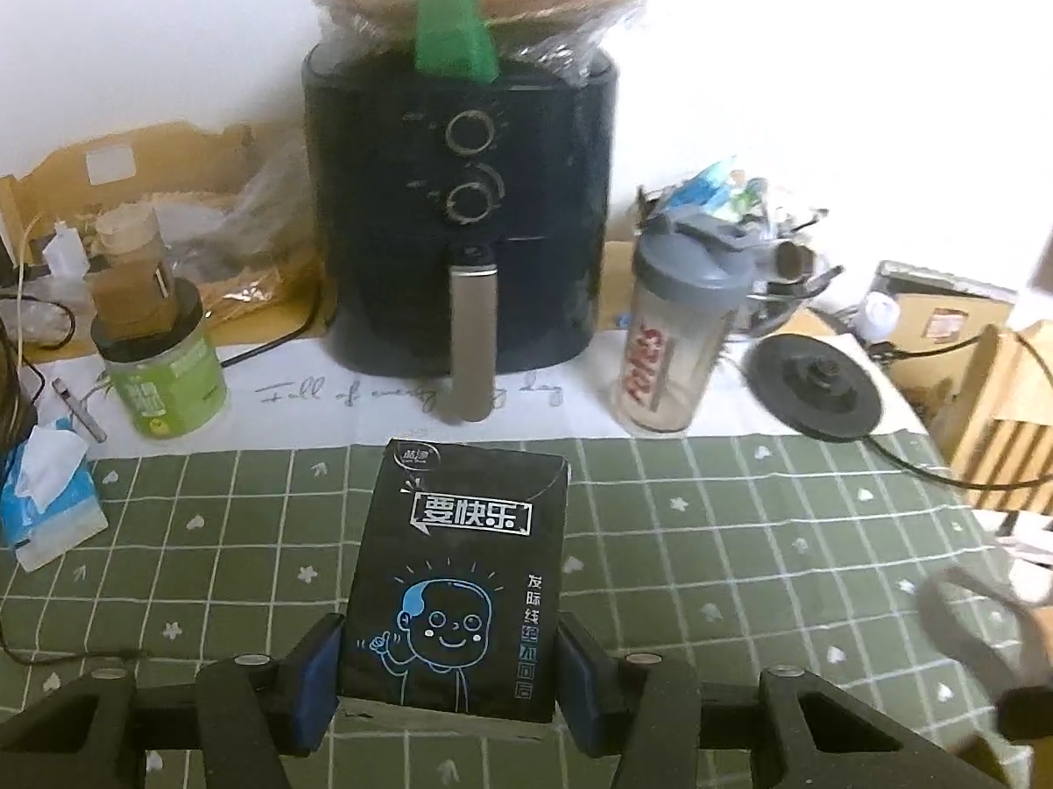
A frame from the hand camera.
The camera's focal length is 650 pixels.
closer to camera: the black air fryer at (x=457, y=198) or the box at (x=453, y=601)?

box

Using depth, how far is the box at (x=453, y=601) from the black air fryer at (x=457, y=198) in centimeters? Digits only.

35.0

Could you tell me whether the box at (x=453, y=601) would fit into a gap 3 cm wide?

No.

